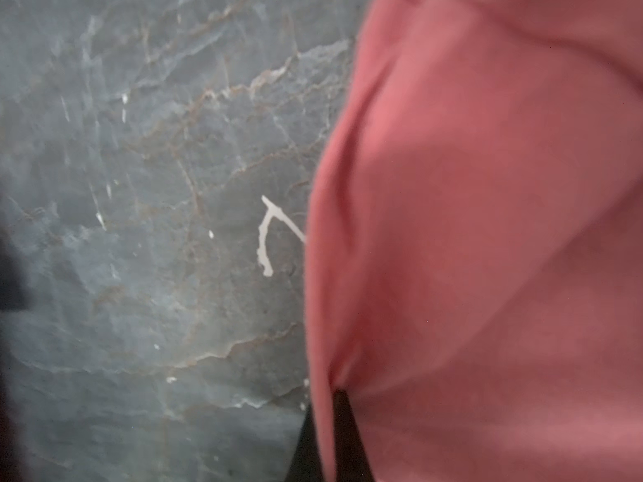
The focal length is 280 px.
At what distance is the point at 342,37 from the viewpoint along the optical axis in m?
0.076

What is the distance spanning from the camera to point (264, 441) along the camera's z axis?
110mm

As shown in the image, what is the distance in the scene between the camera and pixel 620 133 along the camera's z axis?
0.060 metres

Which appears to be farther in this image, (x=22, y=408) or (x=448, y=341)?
(x=22, y=408)

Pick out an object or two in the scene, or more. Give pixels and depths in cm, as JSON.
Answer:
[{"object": "pink cloth", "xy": [511, 252], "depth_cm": 7.1}]

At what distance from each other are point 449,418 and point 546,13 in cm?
10.3

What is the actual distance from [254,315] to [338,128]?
6.6cm

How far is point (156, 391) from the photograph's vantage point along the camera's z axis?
124 millimetres

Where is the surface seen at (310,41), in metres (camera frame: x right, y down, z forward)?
(-0.003, -0.053, 0.079)

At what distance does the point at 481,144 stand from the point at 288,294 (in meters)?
0.071

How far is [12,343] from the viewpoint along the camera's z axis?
15.3 cm

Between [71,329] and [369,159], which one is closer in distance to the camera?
[369,159]

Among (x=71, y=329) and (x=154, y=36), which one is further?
(x=71, y=329)

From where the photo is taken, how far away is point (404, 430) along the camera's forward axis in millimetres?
89

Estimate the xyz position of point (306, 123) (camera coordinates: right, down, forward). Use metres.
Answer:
(-0.004, -0.033, 0.083)

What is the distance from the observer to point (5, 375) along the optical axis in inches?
6.33

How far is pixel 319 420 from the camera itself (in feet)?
0.251

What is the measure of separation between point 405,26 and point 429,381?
9.3 centimetres
